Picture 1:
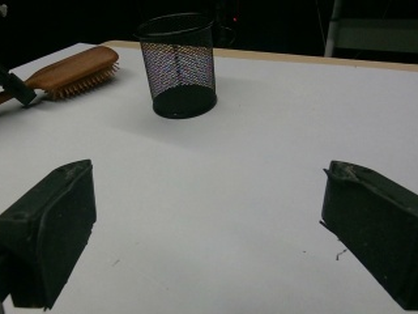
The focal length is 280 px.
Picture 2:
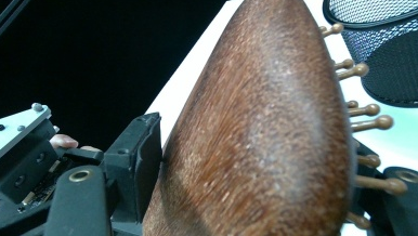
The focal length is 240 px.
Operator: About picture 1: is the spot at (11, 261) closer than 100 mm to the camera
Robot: yes
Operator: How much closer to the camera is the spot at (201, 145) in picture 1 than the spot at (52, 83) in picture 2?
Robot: 709 mm
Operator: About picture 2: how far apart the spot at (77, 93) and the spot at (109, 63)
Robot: about 205 mm
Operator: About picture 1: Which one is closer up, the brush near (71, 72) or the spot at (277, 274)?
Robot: the spot at (277, 274)
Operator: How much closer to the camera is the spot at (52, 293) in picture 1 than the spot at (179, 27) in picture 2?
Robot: 1248 mm
